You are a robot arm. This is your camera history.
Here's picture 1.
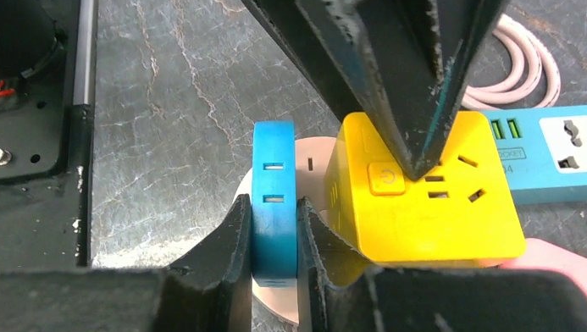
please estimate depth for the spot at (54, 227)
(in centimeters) 21.4 cm
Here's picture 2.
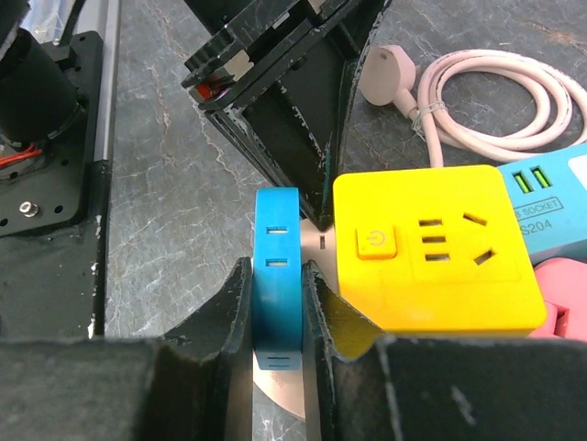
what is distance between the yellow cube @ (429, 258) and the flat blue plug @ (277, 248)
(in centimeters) 4.9 cm
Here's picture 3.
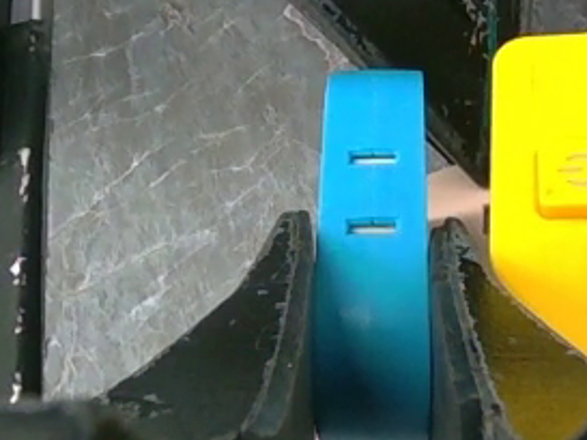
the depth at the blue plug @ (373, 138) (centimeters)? 13.5 cm
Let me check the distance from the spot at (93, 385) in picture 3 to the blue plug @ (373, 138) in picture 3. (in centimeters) 14.3 cm
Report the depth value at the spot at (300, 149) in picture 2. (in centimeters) 18.4 cm
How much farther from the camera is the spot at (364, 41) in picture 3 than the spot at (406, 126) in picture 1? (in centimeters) 6.3 cm
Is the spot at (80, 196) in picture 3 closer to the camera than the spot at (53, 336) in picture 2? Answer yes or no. no
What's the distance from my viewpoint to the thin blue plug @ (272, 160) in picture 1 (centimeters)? 13.7 cm
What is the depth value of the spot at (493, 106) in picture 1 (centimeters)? 25.1 cm
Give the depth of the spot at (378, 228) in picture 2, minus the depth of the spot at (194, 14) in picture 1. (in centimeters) -15.3 cm
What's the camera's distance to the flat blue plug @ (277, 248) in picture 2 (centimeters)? 13.2 cm
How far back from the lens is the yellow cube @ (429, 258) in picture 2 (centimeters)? 12.6 cm
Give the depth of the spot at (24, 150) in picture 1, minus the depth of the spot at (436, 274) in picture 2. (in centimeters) 10.2 cm
